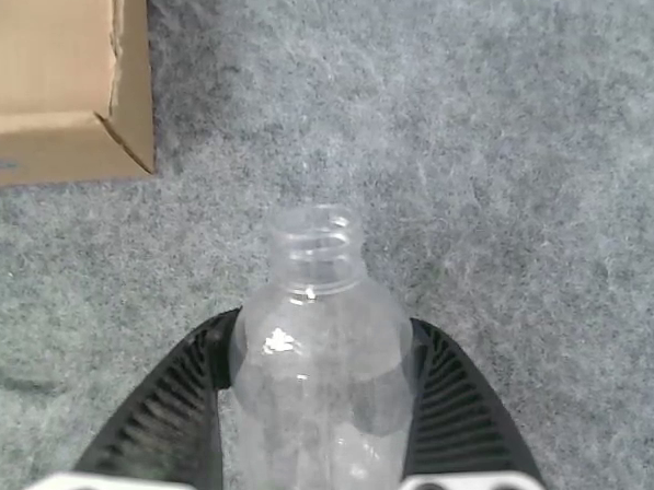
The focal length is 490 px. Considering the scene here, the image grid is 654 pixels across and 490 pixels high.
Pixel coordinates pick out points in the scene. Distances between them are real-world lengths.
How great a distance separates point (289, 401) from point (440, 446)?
4.9 centimetres

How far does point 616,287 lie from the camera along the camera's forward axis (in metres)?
0.20

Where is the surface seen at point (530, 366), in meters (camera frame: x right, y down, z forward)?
(0.080, 0.048, 0.193)

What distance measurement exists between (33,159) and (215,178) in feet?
0.20

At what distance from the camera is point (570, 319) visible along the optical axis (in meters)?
0.20

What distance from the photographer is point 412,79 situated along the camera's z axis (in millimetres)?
208

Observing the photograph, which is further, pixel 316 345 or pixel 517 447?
pixel 316 345

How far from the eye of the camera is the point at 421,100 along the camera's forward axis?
0.21 m

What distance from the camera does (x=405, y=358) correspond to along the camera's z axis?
126mm

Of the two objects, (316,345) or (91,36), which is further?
(91,36)

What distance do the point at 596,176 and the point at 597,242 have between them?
0.093ft

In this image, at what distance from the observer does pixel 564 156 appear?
0.21m

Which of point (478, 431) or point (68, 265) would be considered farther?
point (68, 265)

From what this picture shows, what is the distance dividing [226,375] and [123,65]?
9.4cm

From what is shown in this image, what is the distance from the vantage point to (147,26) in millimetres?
198

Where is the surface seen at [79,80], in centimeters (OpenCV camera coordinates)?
(-9.5, -6.3, 19.3)

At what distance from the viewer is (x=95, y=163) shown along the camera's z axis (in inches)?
6.55
